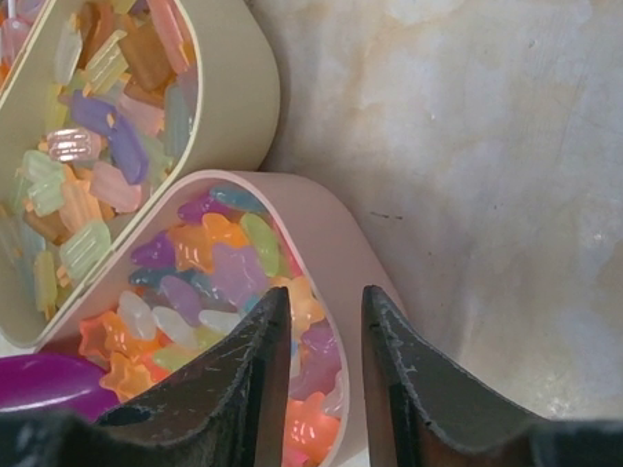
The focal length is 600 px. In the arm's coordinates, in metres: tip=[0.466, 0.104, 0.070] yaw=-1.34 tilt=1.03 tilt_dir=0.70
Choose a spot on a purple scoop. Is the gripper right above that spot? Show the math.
Purple scoop: pixel (26, 380)
Going straight down, the gripper lands at: (425, 281)
Gap right in the picture ≈ -0.159 m
Gap up in the picture ≈ -0.048 m
Picture right, in the arm's axes = (cos(yaw), sin(yaw)) = (cos(-1.34), sin(-1.34)) = (0.229, -0.973)
Picture up, in the arm's axes = (-sin(yaw), cos(yaw)) = (0.973, 0.229)
Move = gap right × picture right + gap up × picture up = -0.159 × (0.229, -0.973) + (-0.048) × (0.973, 0.229) = (-0.083, 0.144) m
Goal = tip + move = (0.466, 0.104) + (-0.083, 0.144) = (0.383, 0.248) m
Length of the move = √((-0.083)² + 0.144²) = 0.166 m
Lined up (within 0.02 m)? 0.166 ≥ 0.02, so no
